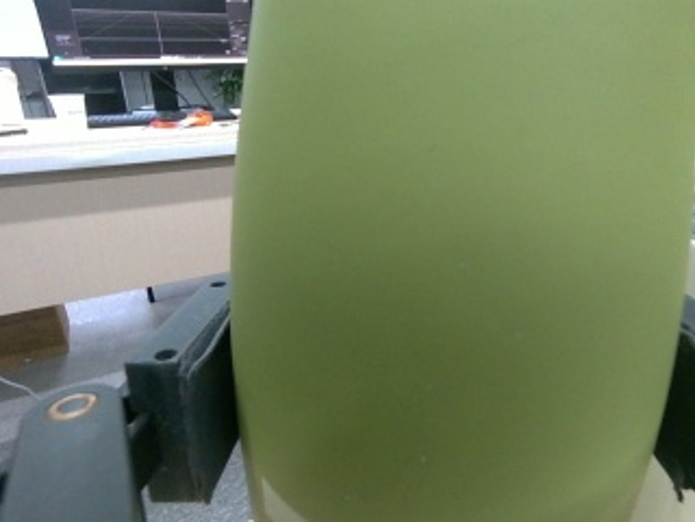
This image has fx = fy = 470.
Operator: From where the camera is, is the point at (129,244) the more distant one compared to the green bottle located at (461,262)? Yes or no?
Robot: Yes
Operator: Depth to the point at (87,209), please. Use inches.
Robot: 49.0 inches
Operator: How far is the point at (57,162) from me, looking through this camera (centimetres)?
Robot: 116.0 centimetres
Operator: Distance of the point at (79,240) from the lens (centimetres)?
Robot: 127.1 centimetres
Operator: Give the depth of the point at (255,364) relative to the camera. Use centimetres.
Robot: 6.7 centimetres
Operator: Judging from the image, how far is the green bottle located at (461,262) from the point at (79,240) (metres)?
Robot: 1.407 metres
